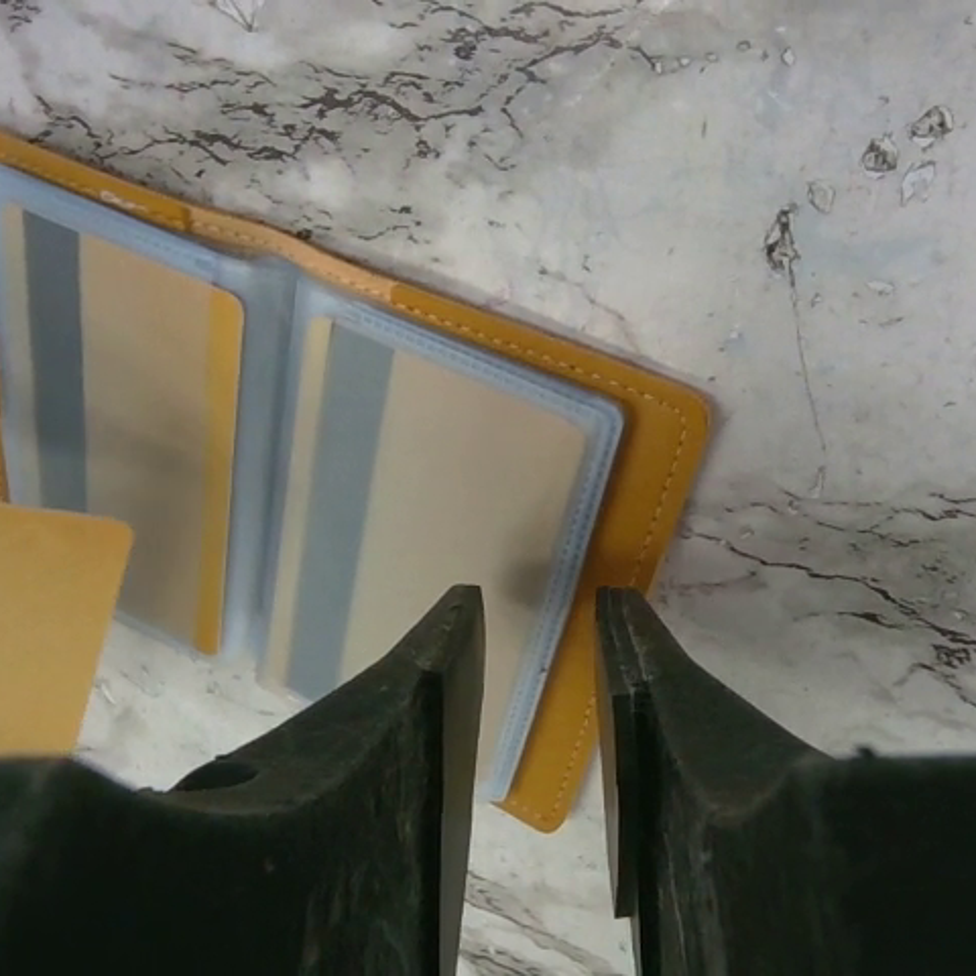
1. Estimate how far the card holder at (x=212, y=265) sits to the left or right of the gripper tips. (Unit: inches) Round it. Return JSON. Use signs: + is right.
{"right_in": -2}
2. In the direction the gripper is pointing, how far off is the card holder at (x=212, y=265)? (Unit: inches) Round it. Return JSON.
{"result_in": 2}
